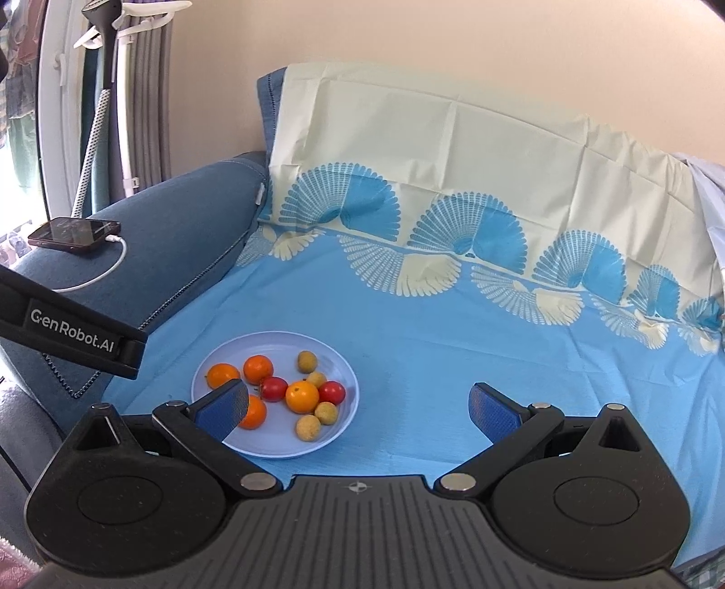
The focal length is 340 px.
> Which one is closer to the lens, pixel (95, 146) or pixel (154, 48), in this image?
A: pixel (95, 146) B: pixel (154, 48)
A
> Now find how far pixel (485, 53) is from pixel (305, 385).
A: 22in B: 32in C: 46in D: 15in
B
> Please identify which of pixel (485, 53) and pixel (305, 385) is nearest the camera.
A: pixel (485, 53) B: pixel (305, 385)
B
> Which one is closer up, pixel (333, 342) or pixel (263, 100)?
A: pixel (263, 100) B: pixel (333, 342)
B
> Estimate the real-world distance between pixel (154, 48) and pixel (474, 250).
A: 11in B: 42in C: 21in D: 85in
B
